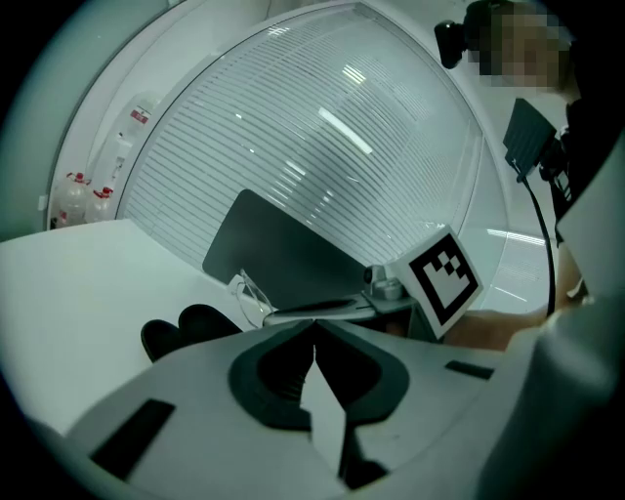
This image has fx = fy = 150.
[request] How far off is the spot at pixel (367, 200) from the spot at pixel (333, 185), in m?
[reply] about 0.117m
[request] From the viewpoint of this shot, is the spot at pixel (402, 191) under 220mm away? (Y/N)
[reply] N
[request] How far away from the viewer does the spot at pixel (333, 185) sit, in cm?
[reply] about 38.1cm
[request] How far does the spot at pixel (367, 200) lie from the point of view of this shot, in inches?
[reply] about 16.3in
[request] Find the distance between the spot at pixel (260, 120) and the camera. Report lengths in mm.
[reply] about 298mm
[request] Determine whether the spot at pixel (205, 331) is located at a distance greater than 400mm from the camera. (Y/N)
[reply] N
